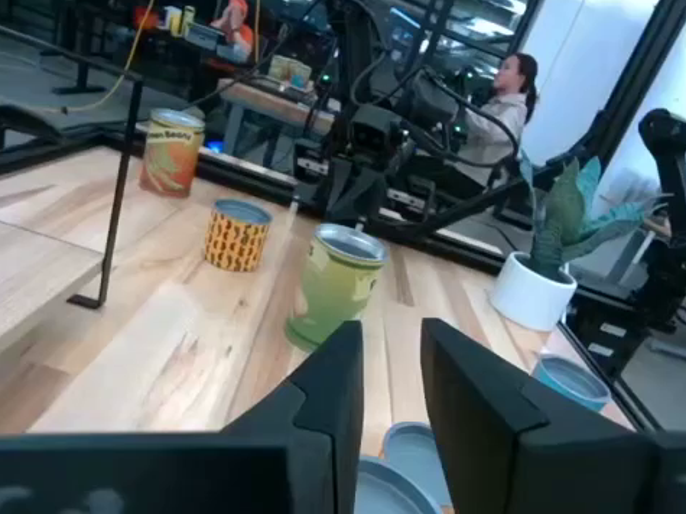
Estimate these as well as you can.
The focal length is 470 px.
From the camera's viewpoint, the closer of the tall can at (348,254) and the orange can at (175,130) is the tall can.
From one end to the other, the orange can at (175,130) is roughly 10.9 centimeters.
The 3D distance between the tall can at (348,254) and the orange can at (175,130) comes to 35.1 centimeters.
